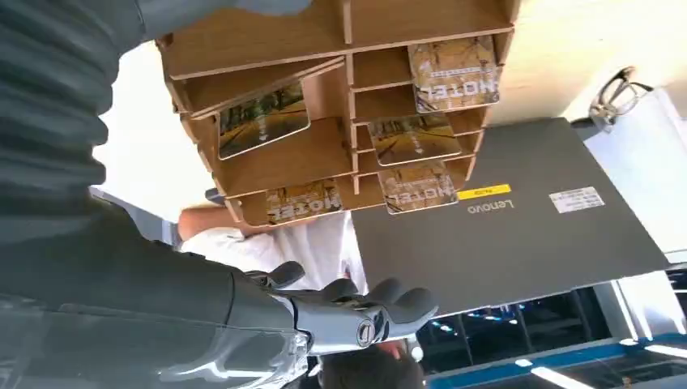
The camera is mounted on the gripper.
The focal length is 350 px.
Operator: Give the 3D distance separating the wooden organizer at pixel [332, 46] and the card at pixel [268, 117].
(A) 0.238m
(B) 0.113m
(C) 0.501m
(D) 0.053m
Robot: D
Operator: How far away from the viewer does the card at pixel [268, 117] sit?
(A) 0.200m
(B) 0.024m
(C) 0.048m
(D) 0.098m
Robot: A
